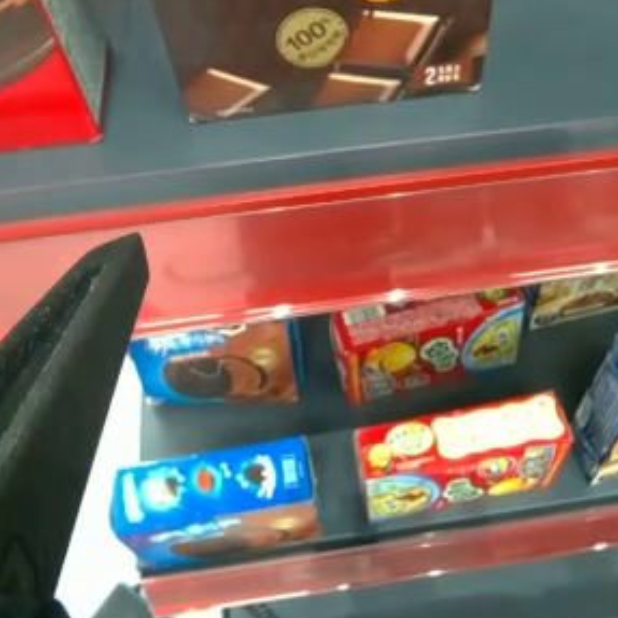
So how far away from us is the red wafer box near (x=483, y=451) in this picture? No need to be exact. That's 0.48 m.
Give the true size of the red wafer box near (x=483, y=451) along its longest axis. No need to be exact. My estimate is 0.15 m.
